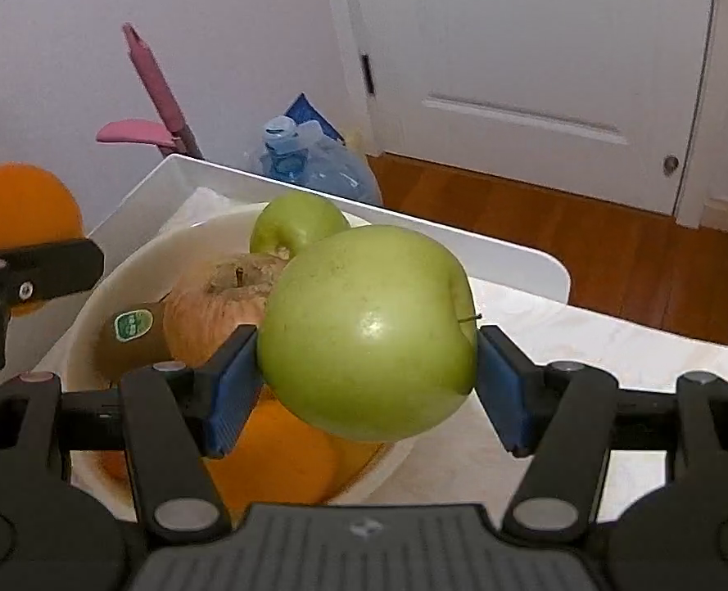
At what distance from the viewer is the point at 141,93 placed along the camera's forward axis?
90.8 centimetres

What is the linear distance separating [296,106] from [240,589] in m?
1.320

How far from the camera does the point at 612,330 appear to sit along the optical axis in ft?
0.986

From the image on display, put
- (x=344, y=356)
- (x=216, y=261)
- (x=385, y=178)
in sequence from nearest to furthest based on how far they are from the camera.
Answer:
(x=344, y=356) → (x=216, y=261) → (x=385, y=178)

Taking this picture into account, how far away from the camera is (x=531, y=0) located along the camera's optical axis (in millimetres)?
1048

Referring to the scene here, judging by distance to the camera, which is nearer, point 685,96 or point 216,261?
point 216,261

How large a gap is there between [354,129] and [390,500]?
135.0cm

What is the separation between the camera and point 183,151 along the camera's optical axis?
0.569 meters

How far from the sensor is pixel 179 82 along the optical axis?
975 millimetres

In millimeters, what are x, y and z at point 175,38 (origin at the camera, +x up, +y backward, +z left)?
(424, -928, 321)

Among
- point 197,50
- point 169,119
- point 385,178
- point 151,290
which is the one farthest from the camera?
point 385,178

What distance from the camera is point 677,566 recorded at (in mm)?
50

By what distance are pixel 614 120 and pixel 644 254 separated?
306 mm

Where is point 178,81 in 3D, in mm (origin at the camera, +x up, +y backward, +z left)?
(361, -970, 321)

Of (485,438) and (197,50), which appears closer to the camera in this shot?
(485,438)

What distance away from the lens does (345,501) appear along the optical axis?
0.245m

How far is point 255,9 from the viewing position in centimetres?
107.1

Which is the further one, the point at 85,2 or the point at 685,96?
the point at 685,96

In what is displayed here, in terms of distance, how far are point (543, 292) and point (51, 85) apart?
29.70 inches

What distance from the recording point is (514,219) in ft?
4.547

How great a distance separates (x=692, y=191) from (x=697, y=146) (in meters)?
0.124

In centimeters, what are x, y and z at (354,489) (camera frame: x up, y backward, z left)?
(-8.0, -24.3, 0.4)

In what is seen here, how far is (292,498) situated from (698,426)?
0.603ft
